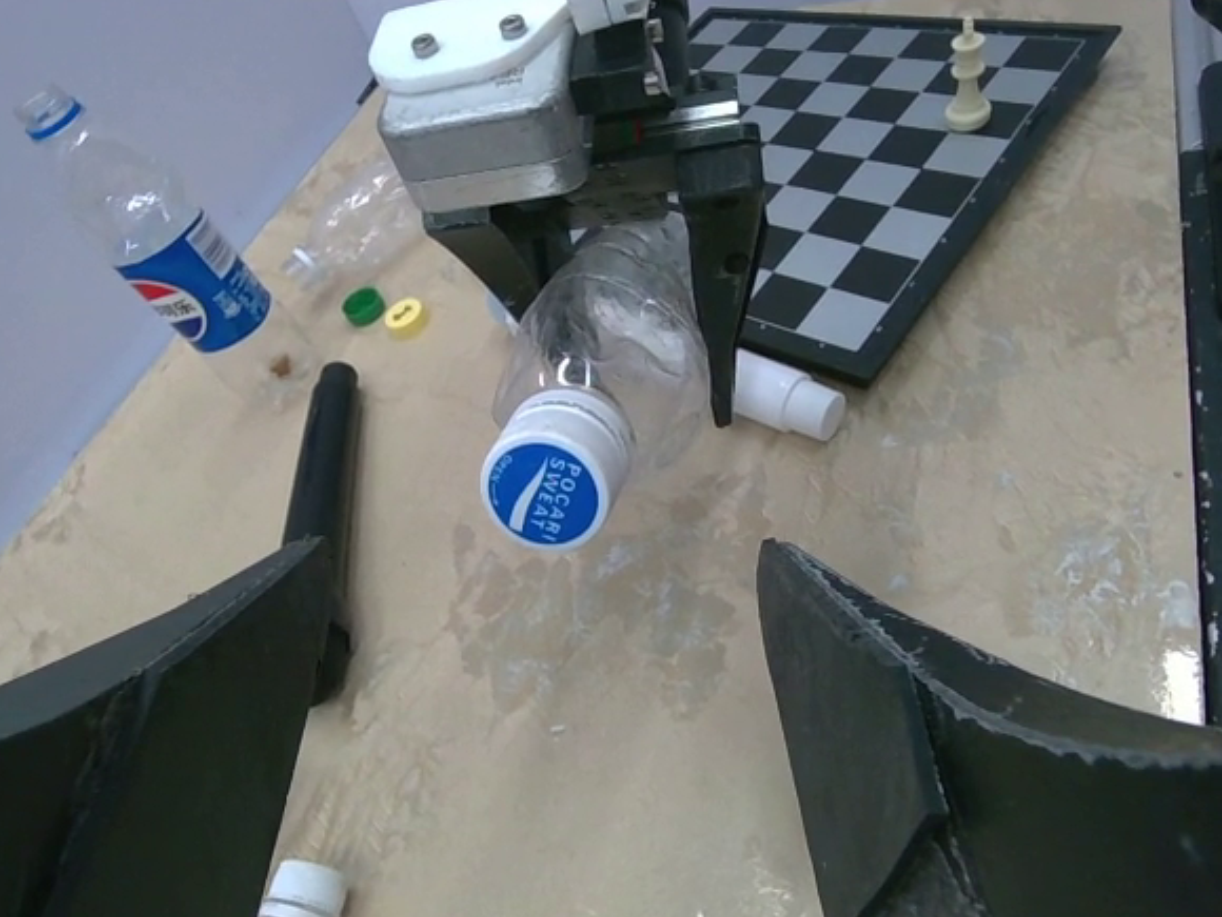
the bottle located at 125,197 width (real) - 6 centimeters
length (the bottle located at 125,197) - 23 centimeters
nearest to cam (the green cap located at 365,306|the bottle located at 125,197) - The bottle
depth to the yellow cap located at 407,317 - 58 centimeters
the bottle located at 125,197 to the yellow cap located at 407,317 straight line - 19 centimeters
